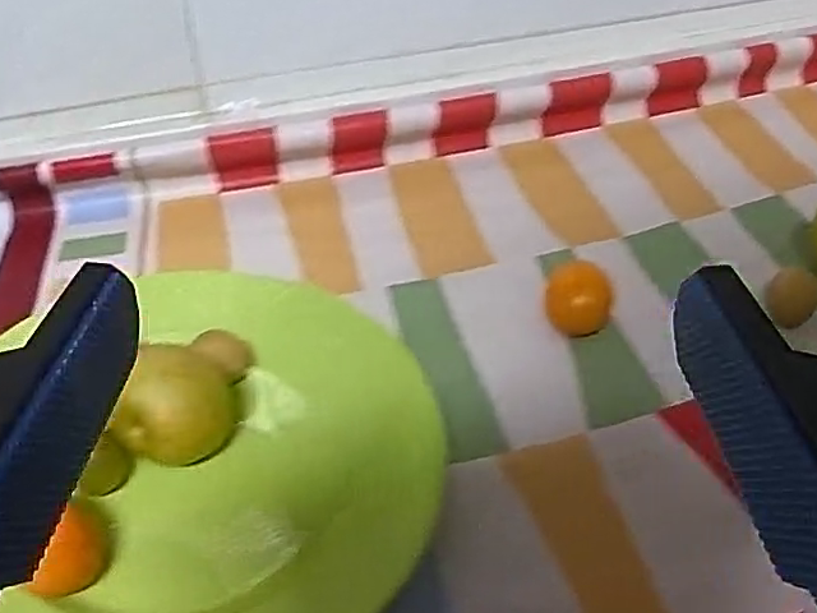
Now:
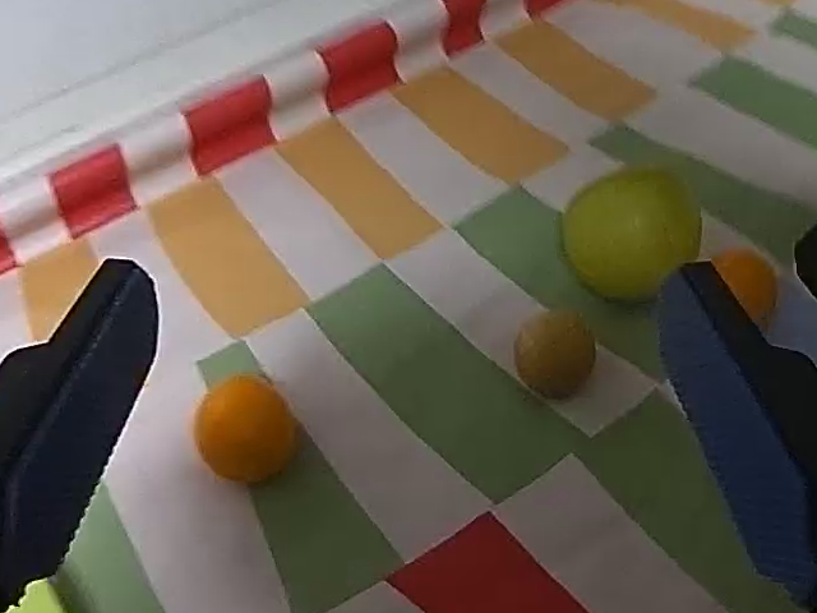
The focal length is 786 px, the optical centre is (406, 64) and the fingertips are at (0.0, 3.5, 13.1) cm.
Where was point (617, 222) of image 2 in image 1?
out of view
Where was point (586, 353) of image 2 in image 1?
[812, 305]
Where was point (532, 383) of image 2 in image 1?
[774, 315]
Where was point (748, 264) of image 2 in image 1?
out of view
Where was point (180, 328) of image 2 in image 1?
[522, 233]
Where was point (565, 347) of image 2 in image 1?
[801, 297]
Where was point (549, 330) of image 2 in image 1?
[792, 283]
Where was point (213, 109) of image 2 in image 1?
[570, 86]
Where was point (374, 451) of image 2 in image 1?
[658, 334]
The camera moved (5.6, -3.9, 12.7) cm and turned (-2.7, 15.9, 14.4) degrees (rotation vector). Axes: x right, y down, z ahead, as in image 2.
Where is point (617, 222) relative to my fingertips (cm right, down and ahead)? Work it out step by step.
Match in image 1: out of view, so can't triangulate
Estimated depth ≈ 25.5 cm
Right of the camera ≈ 7.1 cm
Down from the camera ≈ 5.3 cm
Offset = (right, down, depth) - fingertips = (7.1, 5.3, 25.5) - (0.0, 3.5, 13.1) = (7.1, 1.8, 12.4) cm
If I closed now, would that point be between the fingertips? no
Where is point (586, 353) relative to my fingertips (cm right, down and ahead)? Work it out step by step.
Match in image 1: (812, 305)
Lens distortion: significant, but it mostly cancels in the depth
With the camera's turn undone = (812, 305) rotated by (2.7, -15.9, -14.4) degrees = (600, 173)
Parallax in y = 173 - 353 = -180 px
Pixels from centre = 173 - 64 = 109 px
Depth = (focal length * move down - pixels from centre * move ahead) / parallax = (786 * (-3.9) - 109 * 12.7) / (-180) = (-3065.4 - 1384.3) / (-180) = -4449.7 / (-180) = 24.7 cm
Right of the camera ≈ 6.0 cm
Down from the camera ≈ 9.7 cm
Offset = (right, down, depth) - fingertips = (6.0, 9.7, 24.7) - (0.0, 3.5, 13.1) = (6.0, 6.2, 11.6) cm
If I closed now, would that point be between the fingertips? no
